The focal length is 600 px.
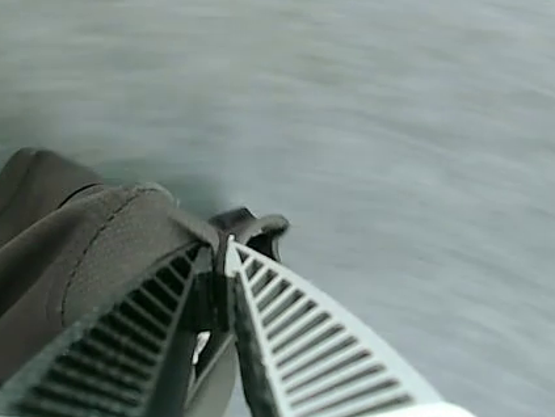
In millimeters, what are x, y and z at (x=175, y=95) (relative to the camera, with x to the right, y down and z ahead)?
(-44, -49, 253)

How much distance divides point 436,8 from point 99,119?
163mm

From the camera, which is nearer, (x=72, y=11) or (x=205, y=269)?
(x=205, y=269)

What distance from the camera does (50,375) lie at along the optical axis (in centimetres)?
8.6

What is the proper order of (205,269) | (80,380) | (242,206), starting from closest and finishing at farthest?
(80,380) → (205,269) → (242,206)

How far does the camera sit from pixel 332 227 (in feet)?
0.831

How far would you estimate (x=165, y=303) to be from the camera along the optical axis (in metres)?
0.111

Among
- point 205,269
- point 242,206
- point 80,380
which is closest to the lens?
point 80,380

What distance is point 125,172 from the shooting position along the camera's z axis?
0.244m

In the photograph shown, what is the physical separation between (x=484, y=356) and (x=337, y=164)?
0.097 m

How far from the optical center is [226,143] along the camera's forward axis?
252 millimetres

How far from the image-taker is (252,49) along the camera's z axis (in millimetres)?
261

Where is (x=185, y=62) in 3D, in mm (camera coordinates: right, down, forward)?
(-40, -64, 256)

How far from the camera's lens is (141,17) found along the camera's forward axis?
10.10 inches

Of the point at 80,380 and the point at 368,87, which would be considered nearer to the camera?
the point at 80,380

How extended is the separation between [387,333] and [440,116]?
0.322 ft

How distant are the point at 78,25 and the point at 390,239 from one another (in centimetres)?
16.3

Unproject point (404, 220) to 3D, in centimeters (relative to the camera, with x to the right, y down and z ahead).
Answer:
(5.4, 0.5, 25.9)

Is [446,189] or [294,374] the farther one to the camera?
[446,189]

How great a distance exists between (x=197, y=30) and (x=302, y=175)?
0.080 metres

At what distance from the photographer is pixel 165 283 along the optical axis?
0.377 feet

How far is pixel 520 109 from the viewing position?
0.277 meters

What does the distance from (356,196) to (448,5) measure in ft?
0.339
